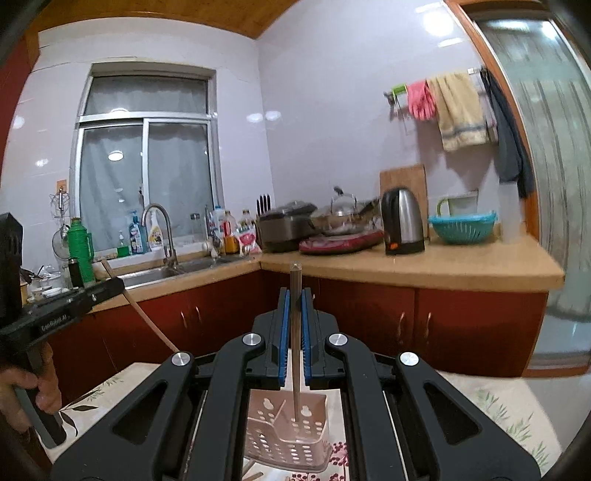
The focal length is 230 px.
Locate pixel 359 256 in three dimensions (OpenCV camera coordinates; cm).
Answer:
(23.1, 6.7, 80.7)

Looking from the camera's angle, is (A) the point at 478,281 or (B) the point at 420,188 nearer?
(A) the point at 478,281

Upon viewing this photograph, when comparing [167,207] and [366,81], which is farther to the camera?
[167,207]

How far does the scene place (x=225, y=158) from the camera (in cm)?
155.4

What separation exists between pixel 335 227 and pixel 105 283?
0.883 m

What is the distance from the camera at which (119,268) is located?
41.01 inches

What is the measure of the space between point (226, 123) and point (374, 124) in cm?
110.7

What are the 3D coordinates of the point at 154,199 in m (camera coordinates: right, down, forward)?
(-0.985, -0.268, 1.350)

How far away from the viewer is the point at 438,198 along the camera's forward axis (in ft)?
2.883

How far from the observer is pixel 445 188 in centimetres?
87.7

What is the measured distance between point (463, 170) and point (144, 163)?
185.4 cm

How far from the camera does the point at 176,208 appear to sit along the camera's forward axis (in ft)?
4.809

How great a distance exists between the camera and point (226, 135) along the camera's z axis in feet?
5.107

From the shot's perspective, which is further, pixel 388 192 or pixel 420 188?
pixel 420 188

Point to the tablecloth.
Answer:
[498,407]

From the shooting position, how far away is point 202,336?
0.839 metres

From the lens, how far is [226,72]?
1521mm

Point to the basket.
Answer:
(288, 439)

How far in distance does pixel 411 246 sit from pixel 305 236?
1.882ft
